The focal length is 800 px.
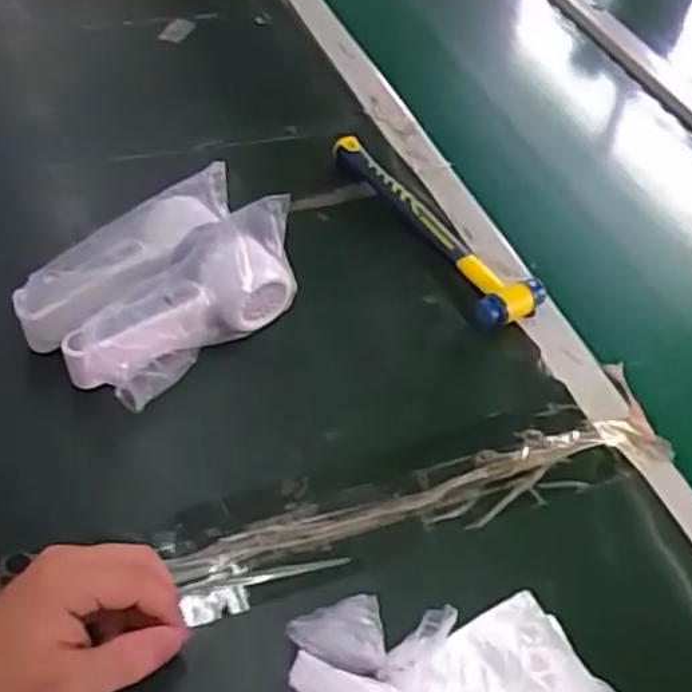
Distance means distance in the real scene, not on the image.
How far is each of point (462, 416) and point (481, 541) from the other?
10.0cm

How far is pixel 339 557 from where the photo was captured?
479mm

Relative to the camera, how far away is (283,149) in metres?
0.752

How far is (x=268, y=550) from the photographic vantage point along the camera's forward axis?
0.478 meters

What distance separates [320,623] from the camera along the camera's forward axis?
42.6cm

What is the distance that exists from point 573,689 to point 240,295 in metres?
0.321

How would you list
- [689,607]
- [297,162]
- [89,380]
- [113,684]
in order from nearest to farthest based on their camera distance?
[113,684], [689,607], [89,380], [297,162]

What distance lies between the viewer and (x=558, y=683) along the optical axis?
0.389 meters

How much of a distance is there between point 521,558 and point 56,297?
13.67 inches

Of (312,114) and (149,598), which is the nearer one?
(149,598)

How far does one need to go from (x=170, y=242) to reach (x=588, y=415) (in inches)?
12.86

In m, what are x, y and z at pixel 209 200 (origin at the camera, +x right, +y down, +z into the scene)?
(-0.102, -0.108, 0.596)

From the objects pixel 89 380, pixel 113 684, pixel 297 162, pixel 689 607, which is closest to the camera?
pixel 113 684

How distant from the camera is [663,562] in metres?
0.479

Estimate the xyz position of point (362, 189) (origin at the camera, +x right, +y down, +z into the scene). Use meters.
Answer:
(0.014, -0.141, 0.726)

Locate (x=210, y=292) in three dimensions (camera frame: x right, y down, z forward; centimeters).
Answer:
(-9.5, -3.7, 55.9)

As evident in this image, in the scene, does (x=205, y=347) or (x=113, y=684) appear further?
(x=205, y=347)

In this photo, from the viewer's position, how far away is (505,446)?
21.84 inches

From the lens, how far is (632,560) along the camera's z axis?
1.581 feet

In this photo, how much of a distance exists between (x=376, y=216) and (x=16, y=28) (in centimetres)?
43.8

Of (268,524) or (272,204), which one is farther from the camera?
(272,204)

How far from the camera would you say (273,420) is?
55.6cm

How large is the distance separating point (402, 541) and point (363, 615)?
0.188ft
